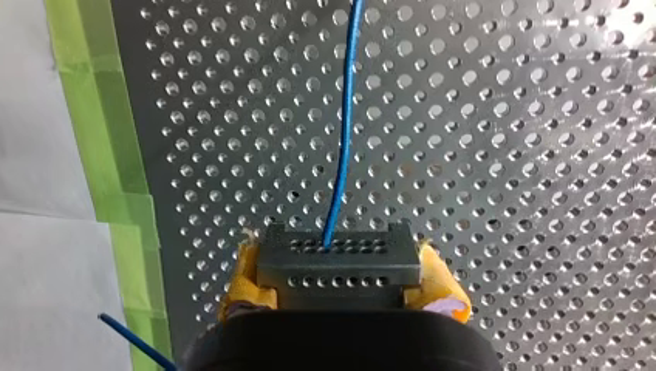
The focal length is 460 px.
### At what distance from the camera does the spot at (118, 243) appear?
380 millimetres.

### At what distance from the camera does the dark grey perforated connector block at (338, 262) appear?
120 millimetres.

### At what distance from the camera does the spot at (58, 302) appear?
424 millimetres.

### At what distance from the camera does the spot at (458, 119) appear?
301 millimetres.

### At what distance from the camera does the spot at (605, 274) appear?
322 millimetres.

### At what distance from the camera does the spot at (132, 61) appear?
324 millimetres.

